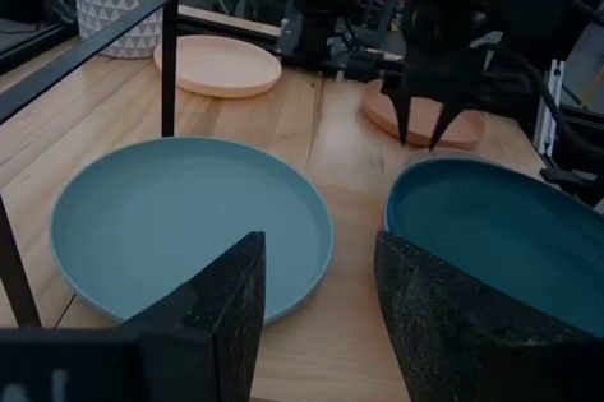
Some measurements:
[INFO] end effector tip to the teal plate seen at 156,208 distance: 22 centimeters
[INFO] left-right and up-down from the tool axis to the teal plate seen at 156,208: 11 centimeters to the left, then 6 centimeters down
